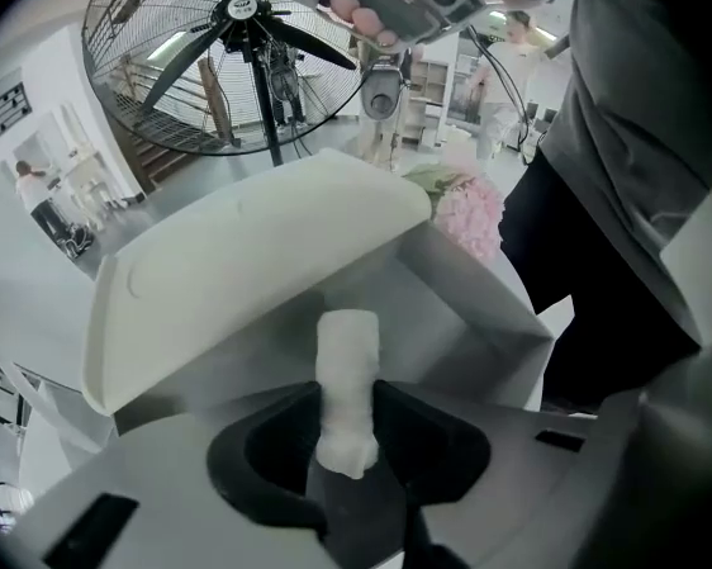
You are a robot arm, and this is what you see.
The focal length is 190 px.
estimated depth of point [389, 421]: 0.082 meters
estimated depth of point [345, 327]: 0.104 meters
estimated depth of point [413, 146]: 2.154 meters
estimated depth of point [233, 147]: 0.449 meters
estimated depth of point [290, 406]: 0.071 meters
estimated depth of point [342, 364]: 0.099 meters
